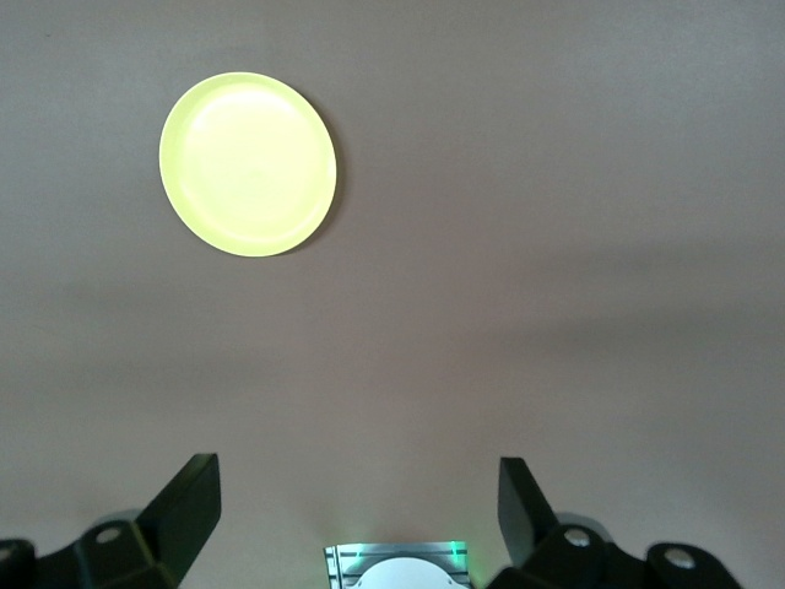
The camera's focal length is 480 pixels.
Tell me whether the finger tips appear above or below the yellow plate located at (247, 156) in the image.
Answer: In the image, the finger tips are below the yellow plate located at (247, 156).
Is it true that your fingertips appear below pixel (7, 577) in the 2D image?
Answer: No.
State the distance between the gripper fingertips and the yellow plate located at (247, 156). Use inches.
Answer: 16.6 inches, roughly.
